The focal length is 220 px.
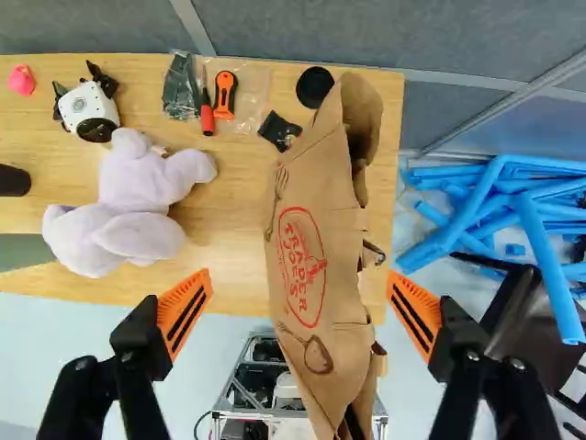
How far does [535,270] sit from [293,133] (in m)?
1.020

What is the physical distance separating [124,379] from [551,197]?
160.2cm

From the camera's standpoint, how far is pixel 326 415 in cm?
19.7

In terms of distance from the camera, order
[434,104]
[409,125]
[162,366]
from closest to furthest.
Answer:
[162,366] → [434,104] → [409,125]

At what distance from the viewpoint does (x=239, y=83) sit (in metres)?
0.521

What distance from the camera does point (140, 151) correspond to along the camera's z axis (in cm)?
40.7

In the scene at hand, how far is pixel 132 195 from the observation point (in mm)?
403

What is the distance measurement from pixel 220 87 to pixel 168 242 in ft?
1.187

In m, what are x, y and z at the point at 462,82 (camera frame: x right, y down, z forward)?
(0.464, -0.378, 0.577)

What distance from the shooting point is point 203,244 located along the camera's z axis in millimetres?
520

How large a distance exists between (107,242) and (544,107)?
1.202 metres

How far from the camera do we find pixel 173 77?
51.2 cm

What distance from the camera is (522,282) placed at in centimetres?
76.5

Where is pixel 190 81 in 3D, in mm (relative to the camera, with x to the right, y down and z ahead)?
(-233, -317, 514)

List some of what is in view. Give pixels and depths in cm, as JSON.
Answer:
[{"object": "bag", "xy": [317, 246], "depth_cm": 27.5}]

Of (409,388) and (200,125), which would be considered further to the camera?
(409,388)

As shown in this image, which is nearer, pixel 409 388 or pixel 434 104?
pixel 434 104

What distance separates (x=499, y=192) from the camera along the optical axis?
3.366 ft
